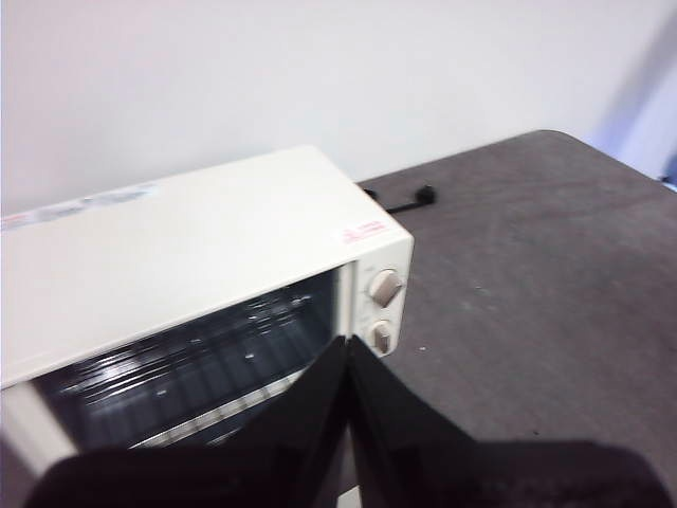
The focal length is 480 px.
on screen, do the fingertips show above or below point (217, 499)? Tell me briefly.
In the image, the fingertips are above point (217, 499).

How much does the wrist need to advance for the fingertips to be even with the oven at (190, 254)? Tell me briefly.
About 11.4 in along the axis.

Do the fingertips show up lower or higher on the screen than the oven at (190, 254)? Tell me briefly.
The fingertips are lower in the picture.

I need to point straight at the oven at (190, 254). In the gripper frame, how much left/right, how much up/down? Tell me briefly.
Move 5.4 in left and 3.0 in down.

